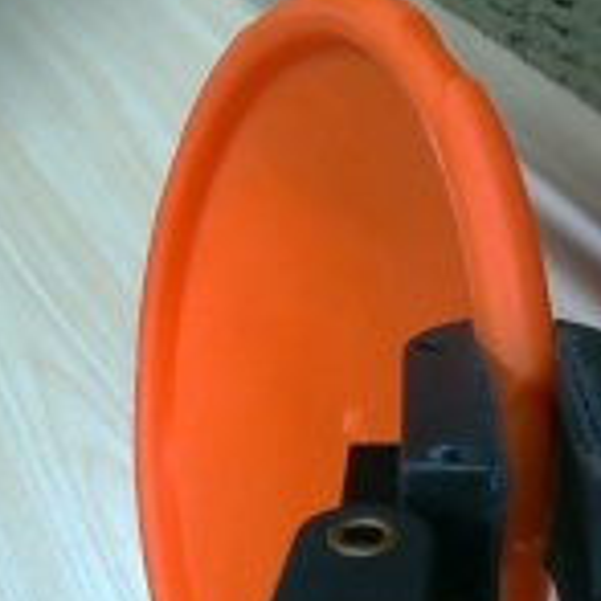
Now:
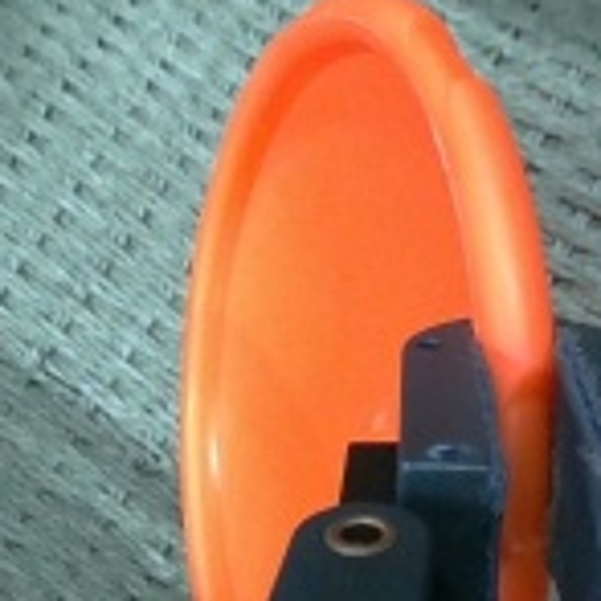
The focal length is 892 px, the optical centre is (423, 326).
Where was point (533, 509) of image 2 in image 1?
moved
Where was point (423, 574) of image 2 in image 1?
on the gripper
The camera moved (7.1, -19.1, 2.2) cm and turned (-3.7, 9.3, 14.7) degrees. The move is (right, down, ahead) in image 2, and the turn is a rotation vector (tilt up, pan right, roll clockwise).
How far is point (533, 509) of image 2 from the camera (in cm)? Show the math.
In image 1: it moved, so can't triangulate
Depth ≈ 9.3 cm
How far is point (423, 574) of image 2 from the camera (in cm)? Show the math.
In image 1: it moves with the camera, so can't triangulate
Depth ≈ 6.7 cm
